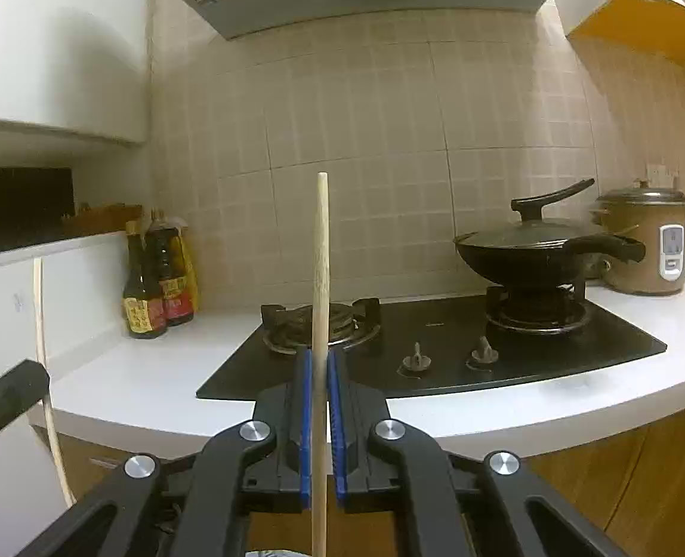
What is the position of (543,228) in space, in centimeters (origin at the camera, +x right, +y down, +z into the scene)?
(34.3, -8.3, 55.4)

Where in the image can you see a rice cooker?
[648, 237]

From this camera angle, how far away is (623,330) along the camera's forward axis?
488 millimetres

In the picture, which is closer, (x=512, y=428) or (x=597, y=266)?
(x=512, y=428)

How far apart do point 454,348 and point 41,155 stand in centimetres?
106.3

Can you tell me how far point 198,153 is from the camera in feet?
2.960

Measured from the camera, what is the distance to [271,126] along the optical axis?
871mm

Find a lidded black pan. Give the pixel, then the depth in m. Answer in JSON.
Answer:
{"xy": [537, 247], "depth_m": 0.502}

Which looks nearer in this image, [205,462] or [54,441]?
[205,462]

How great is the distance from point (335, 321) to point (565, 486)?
0.469 meters

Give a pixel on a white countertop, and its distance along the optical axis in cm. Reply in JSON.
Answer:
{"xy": [143, 378], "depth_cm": 53.9}

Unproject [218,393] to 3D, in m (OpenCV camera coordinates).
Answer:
(-0.173, 0.163, 0.481)

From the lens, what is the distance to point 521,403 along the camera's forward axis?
15.01 inches

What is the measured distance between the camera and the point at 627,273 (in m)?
0.669

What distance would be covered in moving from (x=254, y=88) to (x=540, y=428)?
95.0cm

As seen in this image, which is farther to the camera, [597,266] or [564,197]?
[597,266]

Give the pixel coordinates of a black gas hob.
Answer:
(435,348)

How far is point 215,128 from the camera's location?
2.900 feet

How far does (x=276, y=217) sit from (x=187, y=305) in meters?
0.321

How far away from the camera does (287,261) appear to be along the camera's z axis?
3.082ft

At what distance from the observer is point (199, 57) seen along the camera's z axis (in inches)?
33.25
